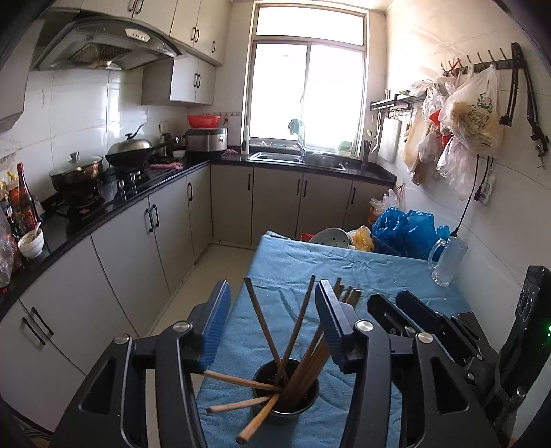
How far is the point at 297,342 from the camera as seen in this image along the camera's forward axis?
0.362 metres

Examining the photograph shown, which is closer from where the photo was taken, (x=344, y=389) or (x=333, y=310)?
(x=333, y=310)

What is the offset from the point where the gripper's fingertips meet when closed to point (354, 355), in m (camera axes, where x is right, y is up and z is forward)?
(0.030, -0.012, -0.065)

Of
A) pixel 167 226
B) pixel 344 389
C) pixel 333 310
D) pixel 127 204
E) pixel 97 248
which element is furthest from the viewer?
pixel 167 226

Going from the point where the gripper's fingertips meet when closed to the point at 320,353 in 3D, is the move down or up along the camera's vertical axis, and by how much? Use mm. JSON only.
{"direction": "down", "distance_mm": 110}

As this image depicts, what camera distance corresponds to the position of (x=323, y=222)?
163.7 cm

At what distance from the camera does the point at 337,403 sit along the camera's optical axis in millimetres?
249

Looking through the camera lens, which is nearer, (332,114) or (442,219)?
(442,219)

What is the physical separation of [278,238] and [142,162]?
92.8cm

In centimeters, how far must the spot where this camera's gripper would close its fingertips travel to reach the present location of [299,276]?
42.4

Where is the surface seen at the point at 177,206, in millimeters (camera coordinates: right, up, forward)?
(-584, 144, 1192)

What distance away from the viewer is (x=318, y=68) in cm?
158.5

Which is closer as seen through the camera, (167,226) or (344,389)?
(344,389)

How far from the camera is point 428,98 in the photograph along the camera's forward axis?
637 millimetres

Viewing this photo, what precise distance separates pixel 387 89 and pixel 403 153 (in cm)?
84.9

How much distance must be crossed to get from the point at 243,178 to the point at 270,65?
127.1cm

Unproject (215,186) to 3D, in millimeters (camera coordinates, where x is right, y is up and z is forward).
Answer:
(-474, 350, 1641)

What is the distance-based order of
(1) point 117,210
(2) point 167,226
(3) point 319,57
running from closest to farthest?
(1) point 117,210 < (2) point 167,226 < (3) point 319,57

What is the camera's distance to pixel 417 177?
3.204ft

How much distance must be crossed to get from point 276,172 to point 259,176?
13.2cm

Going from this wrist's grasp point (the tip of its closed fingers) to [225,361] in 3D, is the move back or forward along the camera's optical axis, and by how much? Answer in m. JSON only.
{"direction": "forward", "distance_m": 0.179}

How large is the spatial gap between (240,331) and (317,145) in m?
1.958

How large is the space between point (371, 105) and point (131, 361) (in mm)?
2137

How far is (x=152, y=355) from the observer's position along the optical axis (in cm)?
6.3

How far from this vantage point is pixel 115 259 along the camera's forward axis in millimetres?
704

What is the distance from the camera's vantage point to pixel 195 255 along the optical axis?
5.098 feet

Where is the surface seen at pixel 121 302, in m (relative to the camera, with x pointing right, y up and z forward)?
(-0.700, -0.330, 0.749)
